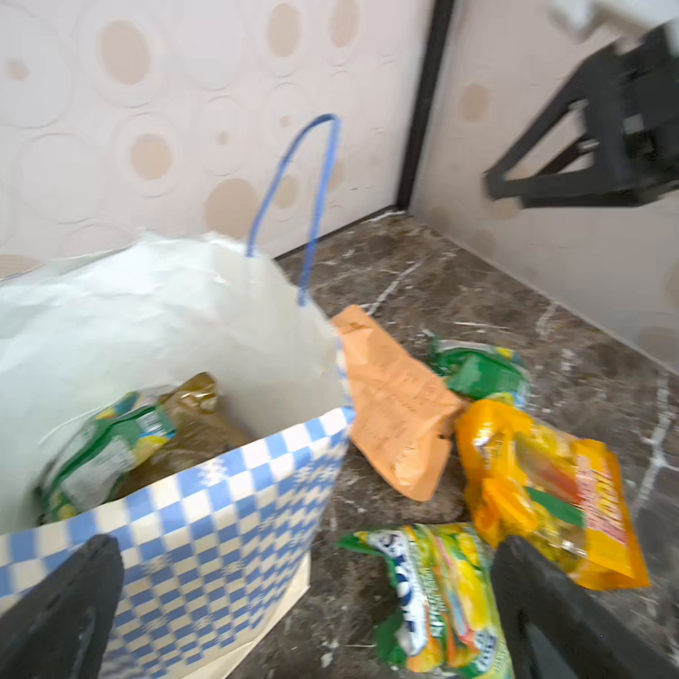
What is the remaining forward travel for the fingers to reach the yellow-orange packet at (544, 479)? About 21.8 centimetres
What's the left-right separation from the fingertips to the green packet at (483, 371)? Right by 22.9 centimetres
Give the along-axis distance from the fingertip plane to the green packet at (483, 371). About 34.9 centimetres
